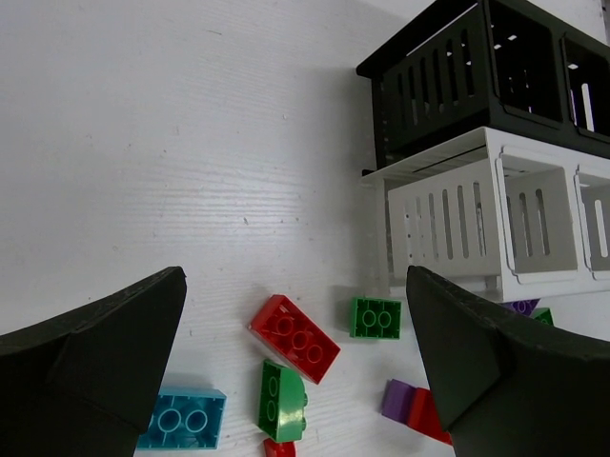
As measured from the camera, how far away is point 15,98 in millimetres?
219

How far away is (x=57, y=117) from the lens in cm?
22.8

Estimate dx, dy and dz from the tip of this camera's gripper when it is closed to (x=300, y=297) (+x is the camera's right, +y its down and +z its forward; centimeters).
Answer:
(0.0, 3.4, 14.6)

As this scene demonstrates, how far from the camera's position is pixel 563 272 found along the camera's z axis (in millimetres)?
247

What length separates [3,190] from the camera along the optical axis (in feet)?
0.690

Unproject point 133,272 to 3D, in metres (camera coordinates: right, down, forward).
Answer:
(-0.112, 0.025, 0.239)

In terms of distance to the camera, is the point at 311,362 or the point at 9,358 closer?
the point at 9,358

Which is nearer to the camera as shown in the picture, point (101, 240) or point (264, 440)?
point (101, 240)

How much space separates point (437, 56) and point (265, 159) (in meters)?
0.152

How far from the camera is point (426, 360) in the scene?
0.416 feet

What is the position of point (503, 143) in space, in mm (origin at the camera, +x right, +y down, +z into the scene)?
(124, -57, 234)

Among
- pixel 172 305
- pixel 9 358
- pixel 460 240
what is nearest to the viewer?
pixel 9 358

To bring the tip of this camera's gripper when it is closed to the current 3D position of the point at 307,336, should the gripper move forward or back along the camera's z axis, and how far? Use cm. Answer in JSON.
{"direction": "forward", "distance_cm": 12.0}

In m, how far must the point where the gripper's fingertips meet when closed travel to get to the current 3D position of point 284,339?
0.131

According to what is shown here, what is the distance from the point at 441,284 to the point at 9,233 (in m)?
0.231

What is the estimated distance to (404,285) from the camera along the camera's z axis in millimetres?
343

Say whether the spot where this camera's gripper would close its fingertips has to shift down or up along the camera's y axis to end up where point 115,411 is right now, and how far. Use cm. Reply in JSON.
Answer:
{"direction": "down", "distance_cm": 3.1}

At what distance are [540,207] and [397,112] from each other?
0.442ft

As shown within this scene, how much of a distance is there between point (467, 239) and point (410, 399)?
0.469 feet

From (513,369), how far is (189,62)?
0.930 feet

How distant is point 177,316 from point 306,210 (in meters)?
0.177

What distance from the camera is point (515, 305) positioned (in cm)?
39.7

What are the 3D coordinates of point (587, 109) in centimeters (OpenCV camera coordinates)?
(25.5, -11.3, 33.6)

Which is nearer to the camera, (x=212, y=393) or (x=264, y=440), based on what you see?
(x=212, y=393)

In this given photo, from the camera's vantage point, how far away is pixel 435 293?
0.116 meters

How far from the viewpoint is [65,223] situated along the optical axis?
0.223 meters

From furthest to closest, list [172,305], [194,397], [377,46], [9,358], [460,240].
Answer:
1. [377,46]
2. [460,240]
3. [194,397]
4. [172,305]
5. [9,358]
